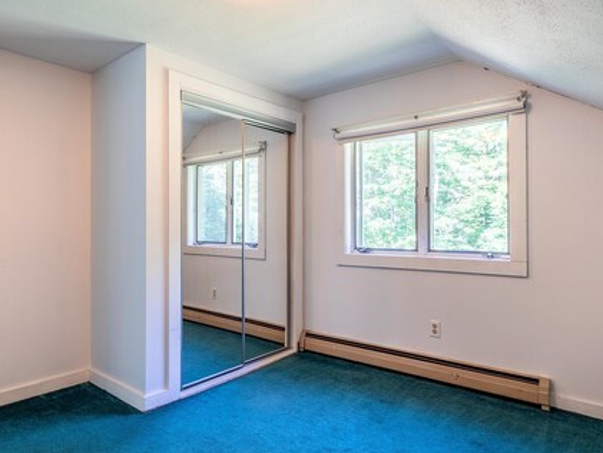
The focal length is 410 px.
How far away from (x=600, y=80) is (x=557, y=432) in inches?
73.2

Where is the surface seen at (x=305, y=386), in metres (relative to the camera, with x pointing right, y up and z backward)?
(0.02, -1.14, -2.97)

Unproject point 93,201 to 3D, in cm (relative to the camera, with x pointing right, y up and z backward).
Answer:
(-155, 19, -292)

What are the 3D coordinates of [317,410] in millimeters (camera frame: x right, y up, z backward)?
(88, -1147, -2585)

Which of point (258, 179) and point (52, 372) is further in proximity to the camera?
point (258, 179)

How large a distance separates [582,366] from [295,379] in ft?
5.95

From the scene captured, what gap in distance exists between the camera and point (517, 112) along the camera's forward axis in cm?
283

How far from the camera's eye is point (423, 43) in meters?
2.69

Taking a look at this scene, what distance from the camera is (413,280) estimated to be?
3.24 metres

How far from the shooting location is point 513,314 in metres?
2.87

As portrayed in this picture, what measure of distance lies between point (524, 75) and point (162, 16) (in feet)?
7.05

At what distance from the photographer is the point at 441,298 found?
3.12m

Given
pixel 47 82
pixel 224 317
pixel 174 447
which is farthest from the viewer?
pixel 224 317

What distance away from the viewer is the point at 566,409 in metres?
2.69

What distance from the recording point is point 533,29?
1.84 metres

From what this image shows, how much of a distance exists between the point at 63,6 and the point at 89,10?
0.41ft

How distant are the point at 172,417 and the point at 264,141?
2.26m

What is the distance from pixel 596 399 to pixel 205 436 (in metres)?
2.31

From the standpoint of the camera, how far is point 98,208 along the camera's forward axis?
113 inches

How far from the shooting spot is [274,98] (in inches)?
139

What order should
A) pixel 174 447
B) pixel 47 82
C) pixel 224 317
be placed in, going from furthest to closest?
pixel 224 317 > pixel 47 82 > pixel 174 447

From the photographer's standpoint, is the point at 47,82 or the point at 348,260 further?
the point at 348,260

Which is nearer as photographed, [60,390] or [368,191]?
[60,390]
